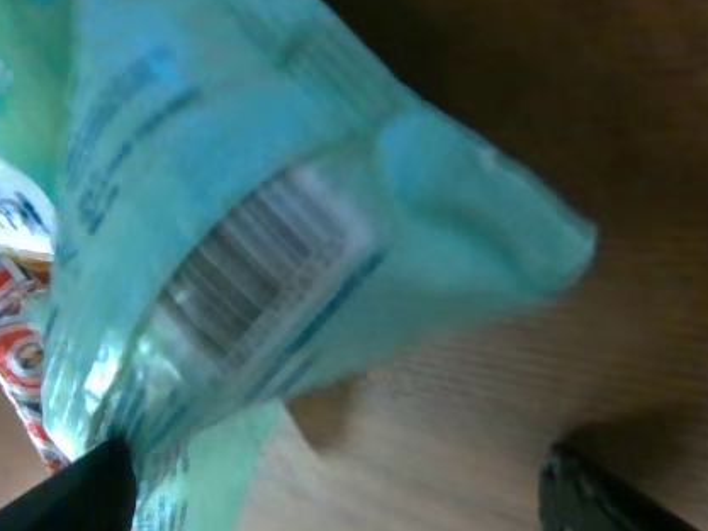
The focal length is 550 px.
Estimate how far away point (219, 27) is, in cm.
6.8
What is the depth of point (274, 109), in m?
0.063
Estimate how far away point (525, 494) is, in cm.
10.3
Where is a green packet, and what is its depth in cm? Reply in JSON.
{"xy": [299, 228], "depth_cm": 5.9}
